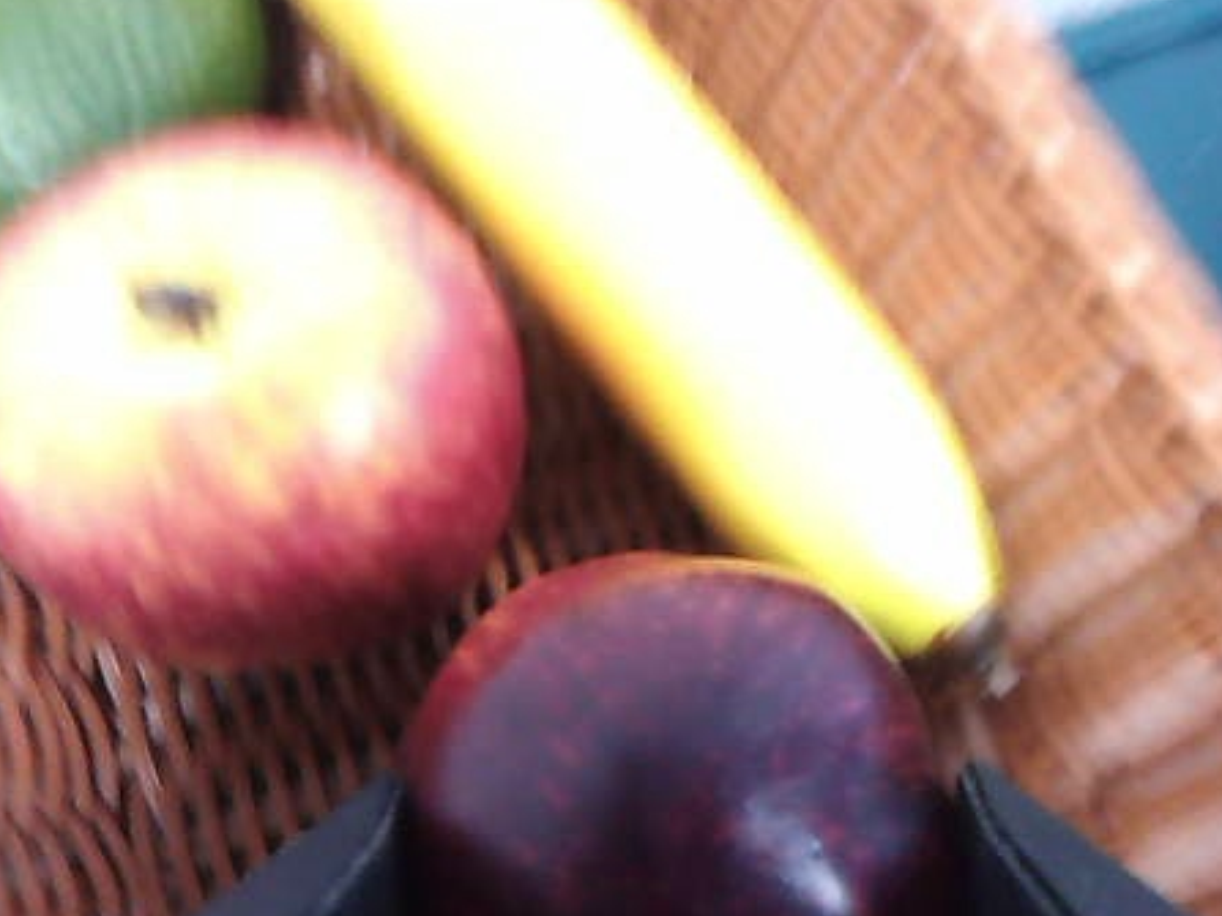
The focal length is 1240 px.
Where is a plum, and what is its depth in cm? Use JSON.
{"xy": [671, 890], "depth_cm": 9.8}
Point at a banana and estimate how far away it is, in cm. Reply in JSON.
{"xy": [616, 203], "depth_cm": 17.5}
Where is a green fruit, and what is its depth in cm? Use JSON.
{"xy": [25, 58], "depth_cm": 17.2}
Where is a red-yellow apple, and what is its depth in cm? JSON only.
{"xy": [231, 386], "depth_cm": 13.9}
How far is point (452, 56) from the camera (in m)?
0.175
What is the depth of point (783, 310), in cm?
17.1
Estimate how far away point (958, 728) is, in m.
0.194
